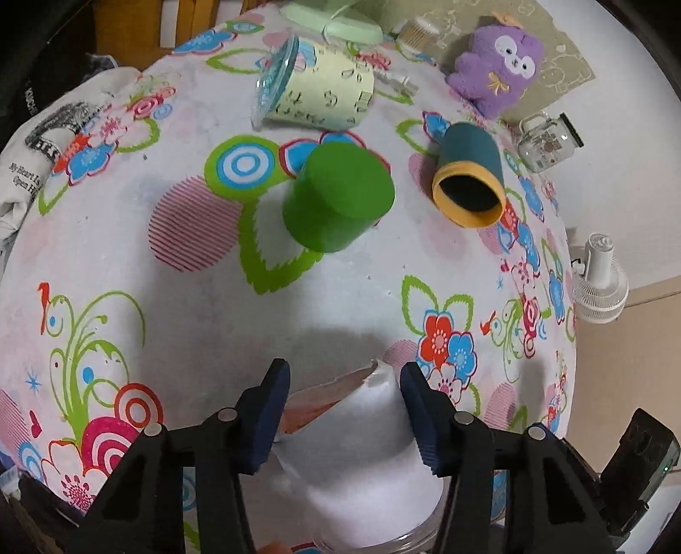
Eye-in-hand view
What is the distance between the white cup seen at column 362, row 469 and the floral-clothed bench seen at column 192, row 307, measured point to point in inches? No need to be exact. 4
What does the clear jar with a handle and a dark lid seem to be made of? Glass or clear plastic
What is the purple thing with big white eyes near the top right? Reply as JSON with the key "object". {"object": "toy animal"}
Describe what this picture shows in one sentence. A black gripper holds a white paper-wrapped cup over a table with a colourful flowery cloth, where several other cups and objects are spread out.
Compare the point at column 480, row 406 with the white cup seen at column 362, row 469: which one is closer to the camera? white cup seen at column 362, row 469
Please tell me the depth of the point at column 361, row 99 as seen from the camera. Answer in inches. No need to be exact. 5
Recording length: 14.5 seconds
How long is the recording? 14.5 seconds
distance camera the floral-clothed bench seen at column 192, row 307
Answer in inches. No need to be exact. 5
